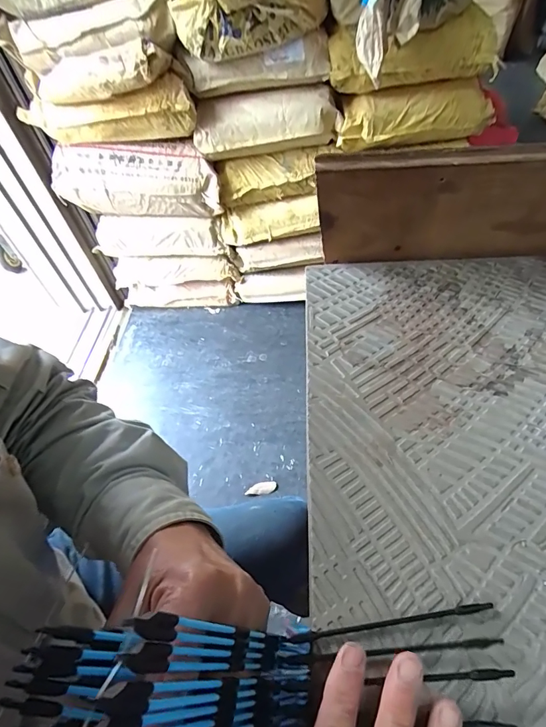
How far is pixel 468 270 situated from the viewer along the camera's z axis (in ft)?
1.275

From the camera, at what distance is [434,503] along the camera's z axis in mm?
235

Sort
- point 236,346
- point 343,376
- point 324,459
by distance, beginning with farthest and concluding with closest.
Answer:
point 236,346
point 343,376
point 324,459

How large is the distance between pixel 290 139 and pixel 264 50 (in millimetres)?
193

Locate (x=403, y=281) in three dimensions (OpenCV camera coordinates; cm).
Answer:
(13.3, -7.8, 38.7)

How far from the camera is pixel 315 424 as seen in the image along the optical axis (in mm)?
291

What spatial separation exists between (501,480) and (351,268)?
0.828ft

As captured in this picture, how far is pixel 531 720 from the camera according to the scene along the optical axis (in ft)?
0.513

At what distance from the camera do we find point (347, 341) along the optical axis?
0.342m

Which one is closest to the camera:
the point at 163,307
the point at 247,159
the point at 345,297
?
the point at 345,297

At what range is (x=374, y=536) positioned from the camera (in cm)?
22.8

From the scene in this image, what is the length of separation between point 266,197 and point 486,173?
104.4 cm

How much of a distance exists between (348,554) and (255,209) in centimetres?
125.6

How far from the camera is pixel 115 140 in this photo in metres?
1.215

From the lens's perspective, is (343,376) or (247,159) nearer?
(343,376)

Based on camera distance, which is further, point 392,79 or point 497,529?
point 392,79

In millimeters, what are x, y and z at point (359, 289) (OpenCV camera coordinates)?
(90, -70, 390)

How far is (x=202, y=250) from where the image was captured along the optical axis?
1424 millimetres

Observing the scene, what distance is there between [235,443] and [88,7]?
1084mm

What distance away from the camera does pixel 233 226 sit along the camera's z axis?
53.99 inches

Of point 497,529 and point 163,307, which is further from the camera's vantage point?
point 163,307

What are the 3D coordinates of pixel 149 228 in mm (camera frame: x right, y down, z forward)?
(-372, -418, 1404)

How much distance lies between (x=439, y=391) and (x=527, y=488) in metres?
0.093
